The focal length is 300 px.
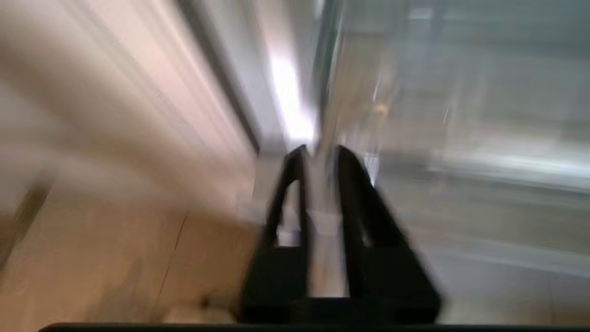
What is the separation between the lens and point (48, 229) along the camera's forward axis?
114.4 centimetres
